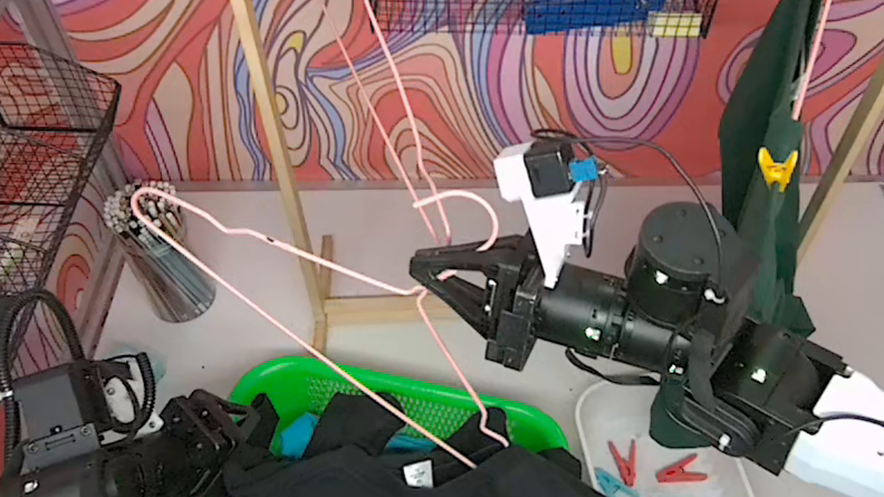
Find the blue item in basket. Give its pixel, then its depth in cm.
(574, 6), 83.6 cm
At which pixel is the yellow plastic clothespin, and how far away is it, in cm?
(778, 172), 64.5 cm
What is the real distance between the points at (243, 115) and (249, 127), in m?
0.022
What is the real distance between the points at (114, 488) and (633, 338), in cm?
36.4
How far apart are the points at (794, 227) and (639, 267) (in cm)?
56.6
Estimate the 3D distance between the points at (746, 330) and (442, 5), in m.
0.663
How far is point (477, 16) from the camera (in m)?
1.066
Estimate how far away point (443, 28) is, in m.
1.081
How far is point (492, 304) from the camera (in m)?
0.561
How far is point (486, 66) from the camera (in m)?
1.120
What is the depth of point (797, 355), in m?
0.515
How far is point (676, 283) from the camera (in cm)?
47.7
